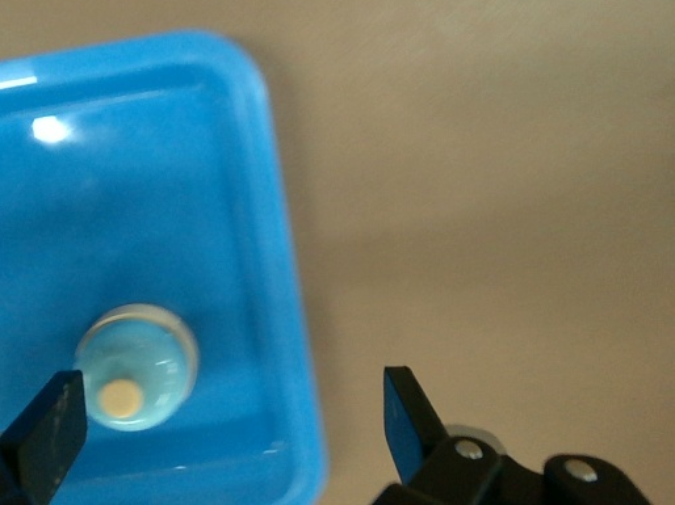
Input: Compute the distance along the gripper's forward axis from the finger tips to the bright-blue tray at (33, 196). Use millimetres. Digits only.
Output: 115
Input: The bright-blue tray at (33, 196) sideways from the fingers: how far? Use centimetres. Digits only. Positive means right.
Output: -11.4
